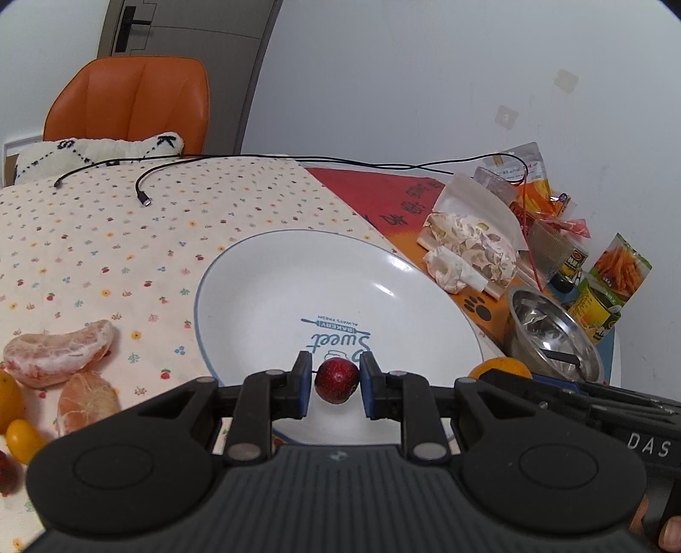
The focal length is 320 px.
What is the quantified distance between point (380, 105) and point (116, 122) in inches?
31.64

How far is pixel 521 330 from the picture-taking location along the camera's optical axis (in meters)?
0.248

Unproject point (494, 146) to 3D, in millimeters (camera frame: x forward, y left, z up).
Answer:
(685, -399, 354)

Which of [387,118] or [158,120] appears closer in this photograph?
[158,120]

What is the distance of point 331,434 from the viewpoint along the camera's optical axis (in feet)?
0.542

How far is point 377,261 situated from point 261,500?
0.253m

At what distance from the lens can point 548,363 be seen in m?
0.222

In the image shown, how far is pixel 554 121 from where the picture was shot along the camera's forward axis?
0.547 m

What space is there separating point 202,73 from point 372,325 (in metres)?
0.750

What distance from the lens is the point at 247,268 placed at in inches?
9.02

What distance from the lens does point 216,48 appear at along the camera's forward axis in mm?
1164

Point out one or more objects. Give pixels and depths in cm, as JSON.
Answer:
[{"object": "white plate", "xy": [298, 277], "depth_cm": 26.2}, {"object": "orange chair", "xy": [128, 98], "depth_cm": 57.7}, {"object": "small dark red fruit", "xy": [336, 380], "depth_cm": 13.8}]

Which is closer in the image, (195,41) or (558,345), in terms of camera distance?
(558,345)

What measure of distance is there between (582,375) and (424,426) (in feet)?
1.053

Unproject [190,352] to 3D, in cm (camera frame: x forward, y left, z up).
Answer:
(18.9, 9.7, -4.5)

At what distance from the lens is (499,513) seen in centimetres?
3.8

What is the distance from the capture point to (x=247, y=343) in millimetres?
200

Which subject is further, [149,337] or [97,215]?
[97,215]
